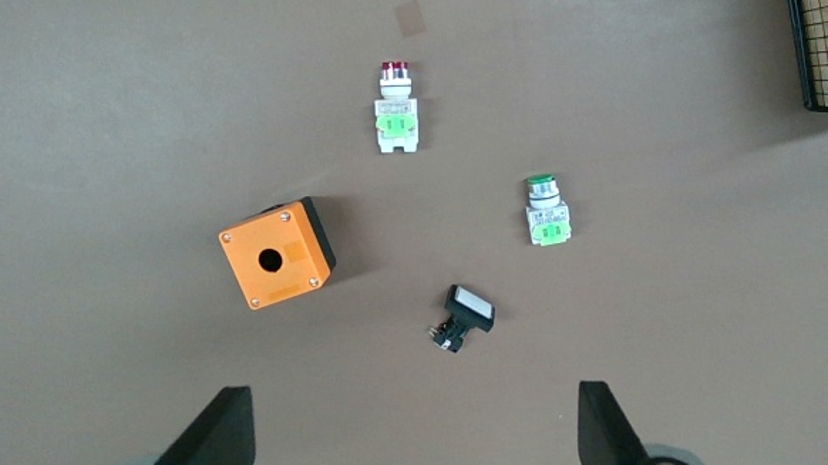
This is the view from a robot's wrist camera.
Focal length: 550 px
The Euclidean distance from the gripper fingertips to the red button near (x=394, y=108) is 367 mm.
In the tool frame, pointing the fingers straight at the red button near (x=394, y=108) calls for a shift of 44 mm left and 104 mm up.
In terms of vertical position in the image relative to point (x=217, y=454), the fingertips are further up.
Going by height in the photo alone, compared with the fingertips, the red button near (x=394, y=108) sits higher.
